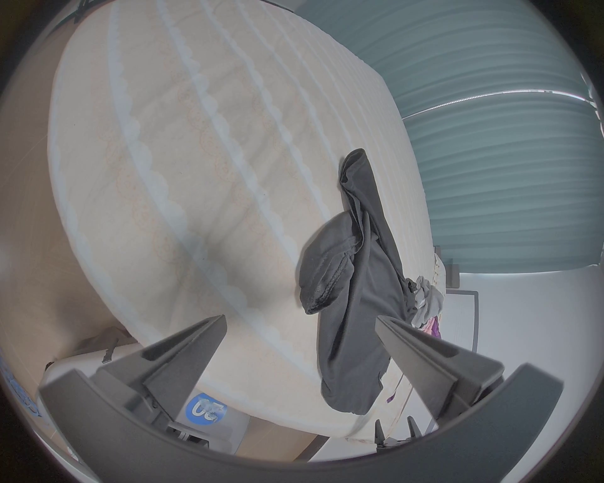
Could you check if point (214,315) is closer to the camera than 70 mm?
No.
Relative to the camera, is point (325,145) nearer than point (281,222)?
No.
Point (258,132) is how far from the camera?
152 mm.
